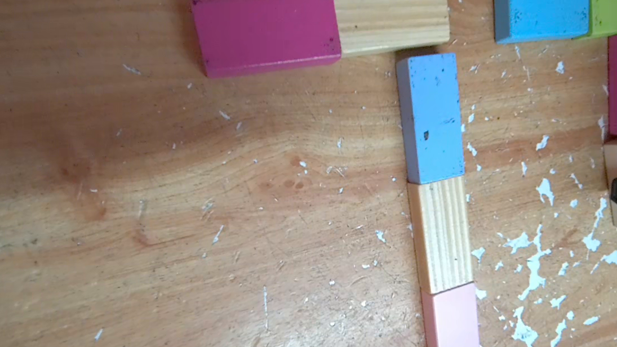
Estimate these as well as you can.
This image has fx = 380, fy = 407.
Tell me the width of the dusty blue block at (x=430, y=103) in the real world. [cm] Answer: Roughly 3.1 cm.
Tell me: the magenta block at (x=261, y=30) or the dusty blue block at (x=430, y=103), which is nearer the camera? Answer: The magenta block.
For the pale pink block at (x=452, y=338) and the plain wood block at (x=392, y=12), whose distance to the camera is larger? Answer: The pale pink block.
